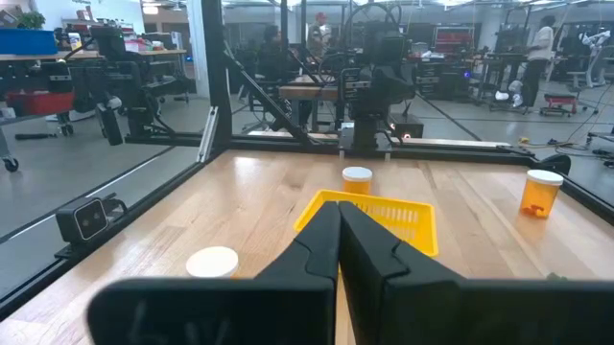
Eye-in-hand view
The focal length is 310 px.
In the camera image, with column numbers increasing rightward, does the round white cap located at x=212, y=263 have a smaller or larger column number than the gripper? Smaller.
To line up the gripper with the round white cap located at x=212, y=263, which way, left or right, should the round white cap located at x=212, y=263 be moved in the camera's view? Right.
